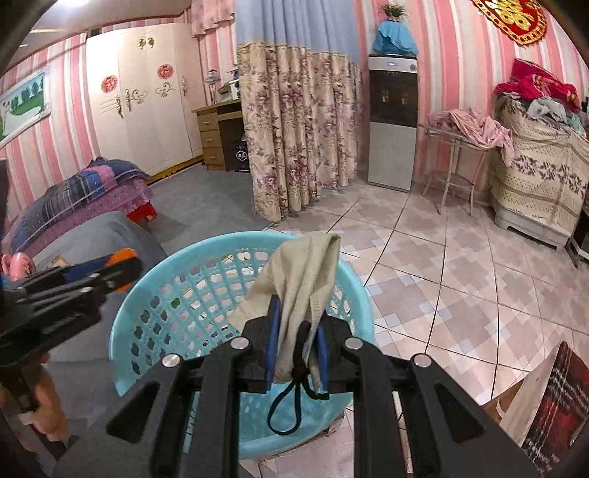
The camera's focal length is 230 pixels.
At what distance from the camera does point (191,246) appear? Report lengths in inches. 10.4 in
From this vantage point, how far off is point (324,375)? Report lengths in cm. 6.8 cm
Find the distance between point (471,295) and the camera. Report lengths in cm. 71.2 cm
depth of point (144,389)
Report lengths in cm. 4.7 cm
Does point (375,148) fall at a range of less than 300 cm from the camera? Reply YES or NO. YES
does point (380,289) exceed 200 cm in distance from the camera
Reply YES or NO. NO
